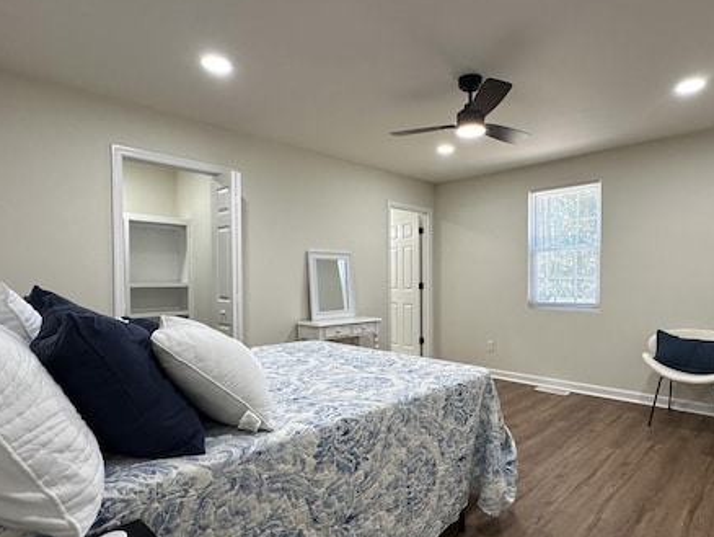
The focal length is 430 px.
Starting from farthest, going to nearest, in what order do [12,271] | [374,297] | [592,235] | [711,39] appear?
[374,297] > [592,235] > [12,271] > [711,39]

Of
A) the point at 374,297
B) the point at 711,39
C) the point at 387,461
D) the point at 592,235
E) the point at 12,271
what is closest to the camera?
the point at 387,461

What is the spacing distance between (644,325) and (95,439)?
14.2ft

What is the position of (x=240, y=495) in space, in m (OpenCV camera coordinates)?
(-0.31, 0.63, 1.20)

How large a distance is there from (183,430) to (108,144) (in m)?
2.84

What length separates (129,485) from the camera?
1061mm

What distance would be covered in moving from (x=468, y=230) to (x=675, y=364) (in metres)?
2.77

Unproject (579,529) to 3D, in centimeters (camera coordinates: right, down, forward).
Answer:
(110, 129, 192)

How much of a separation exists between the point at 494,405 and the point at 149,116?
3278 millimetres

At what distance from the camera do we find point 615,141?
3798 mm

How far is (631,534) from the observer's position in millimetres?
1846

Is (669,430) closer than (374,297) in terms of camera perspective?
Yes

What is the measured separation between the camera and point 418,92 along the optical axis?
117 inches

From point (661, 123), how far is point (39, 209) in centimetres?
464

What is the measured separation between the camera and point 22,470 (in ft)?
2.86

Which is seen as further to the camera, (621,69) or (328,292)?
(328,292)

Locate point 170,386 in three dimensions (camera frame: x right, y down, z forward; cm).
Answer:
(-53, 35, 131)

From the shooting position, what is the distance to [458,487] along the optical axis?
1.89 metres

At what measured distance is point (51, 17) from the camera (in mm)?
2401

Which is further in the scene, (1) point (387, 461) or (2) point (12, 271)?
(2) point (12, 271)

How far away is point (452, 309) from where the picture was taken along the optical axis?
5.53 m

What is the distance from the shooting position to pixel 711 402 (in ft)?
11.0

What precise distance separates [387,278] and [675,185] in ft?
10.1
